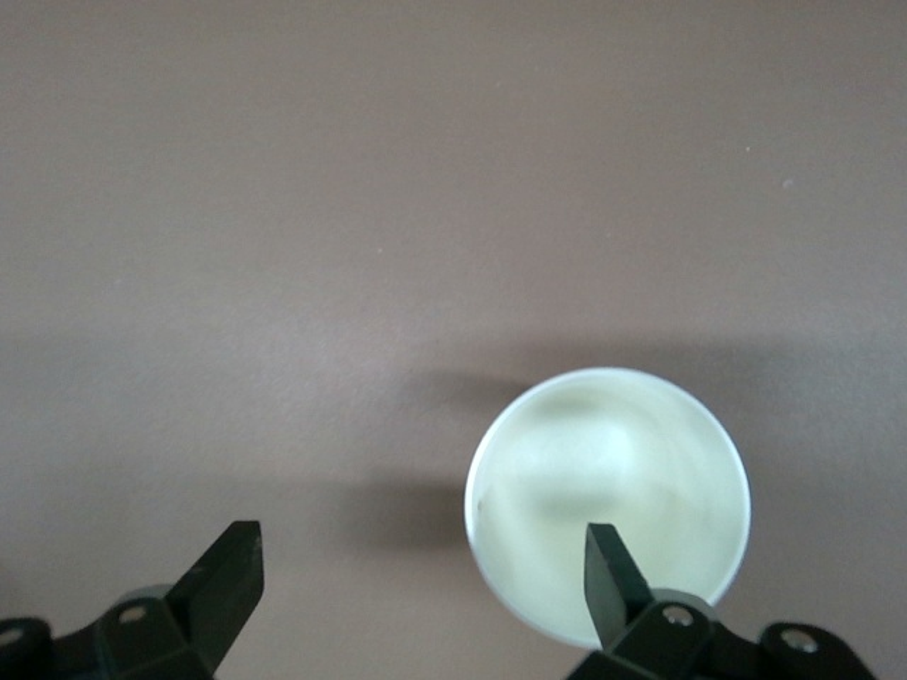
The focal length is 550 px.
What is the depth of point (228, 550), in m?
0.132
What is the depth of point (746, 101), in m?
0.236
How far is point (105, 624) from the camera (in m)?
0.102
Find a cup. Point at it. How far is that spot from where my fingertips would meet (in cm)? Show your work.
Where the fingertips would meet: at (423, 553), depth ≈ 16.4 cm
Cup: at (615, 446), depth ≈ 22.5 cm
Ahead = object depth − fingertip depth = 22.5 − 16.4 = 6.1 cm
Right of the fingertips ≈ 7.5 cm
Down from the fingertips ≈ -2.1 cm
Total distance = √(ahead² + right² + down²) = √(6.1² + 7.5² + (-2.1)²) = 9.9 cm
